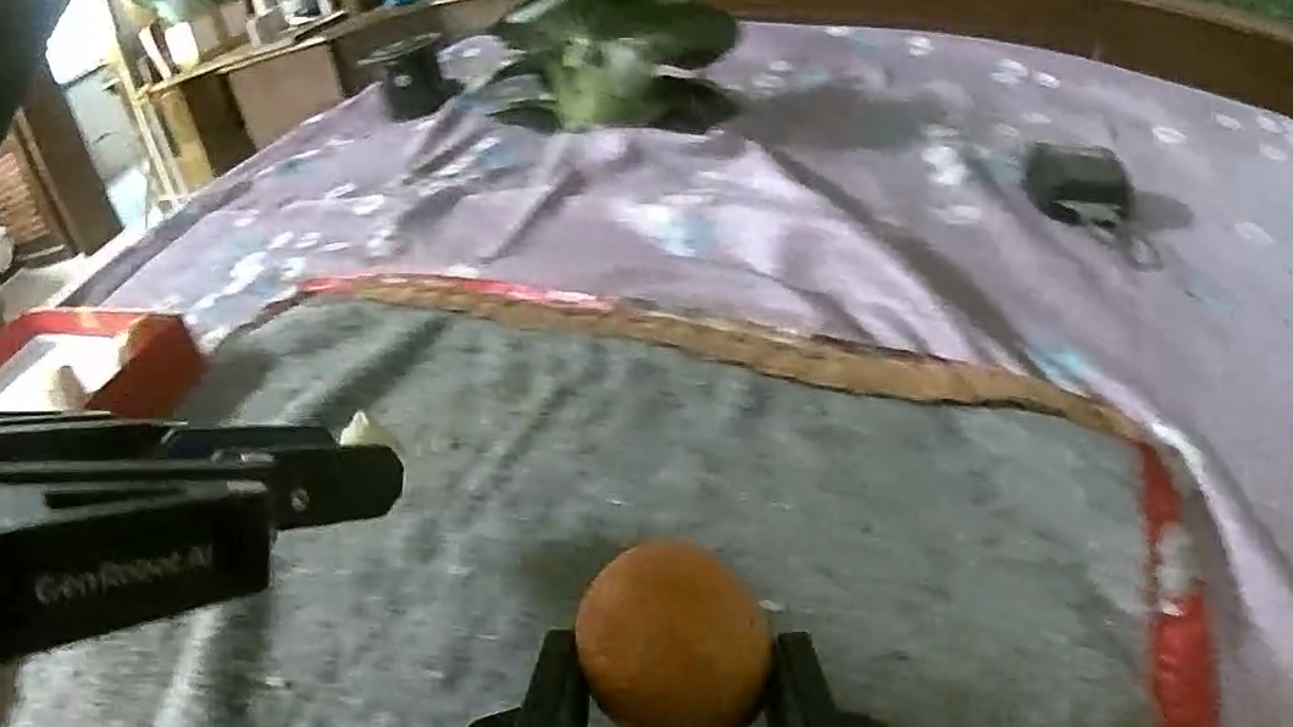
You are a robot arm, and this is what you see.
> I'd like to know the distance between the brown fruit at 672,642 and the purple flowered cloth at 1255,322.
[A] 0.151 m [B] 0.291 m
[B]
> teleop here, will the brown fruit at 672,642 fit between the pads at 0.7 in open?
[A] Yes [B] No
[B]
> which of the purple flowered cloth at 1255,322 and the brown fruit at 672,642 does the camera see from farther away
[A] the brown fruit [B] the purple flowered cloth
[B]
